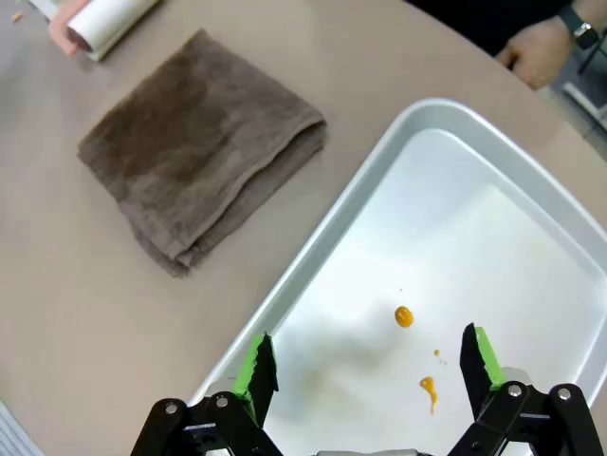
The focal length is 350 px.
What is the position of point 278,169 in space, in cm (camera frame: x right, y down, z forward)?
(-1.4, -5.1, 25.0)

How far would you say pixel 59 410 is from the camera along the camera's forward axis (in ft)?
0.759

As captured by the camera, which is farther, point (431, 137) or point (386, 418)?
point (431, 137)

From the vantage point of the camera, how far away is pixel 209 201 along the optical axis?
0.241 metres

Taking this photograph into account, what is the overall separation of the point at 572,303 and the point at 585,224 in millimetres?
71

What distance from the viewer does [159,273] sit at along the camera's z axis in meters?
0.249

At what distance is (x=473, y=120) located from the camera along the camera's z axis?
23.8 cm

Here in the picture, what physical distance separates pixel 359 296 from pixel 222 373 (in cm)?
11.0

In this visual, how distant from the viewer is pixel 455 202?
253 mm

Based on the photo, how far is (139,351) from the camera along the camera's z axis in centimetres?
24.0

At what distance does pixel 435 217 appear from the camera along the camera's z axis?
0.251 meters

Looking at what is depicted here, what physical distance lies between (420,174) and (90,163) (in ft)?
0.887

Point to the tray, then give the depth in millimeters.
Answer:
[445,120], 252 millimeters

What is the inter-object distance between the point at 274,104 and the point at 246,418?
0.227 metres

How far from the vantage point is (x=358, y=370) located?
9.22 inches

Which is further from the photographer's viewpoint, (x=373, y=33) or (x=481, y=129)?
(x=373, y=33)

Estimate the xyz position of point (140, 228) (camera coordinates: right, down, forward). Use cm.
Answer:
(-11.6, -0.8, 23.8)
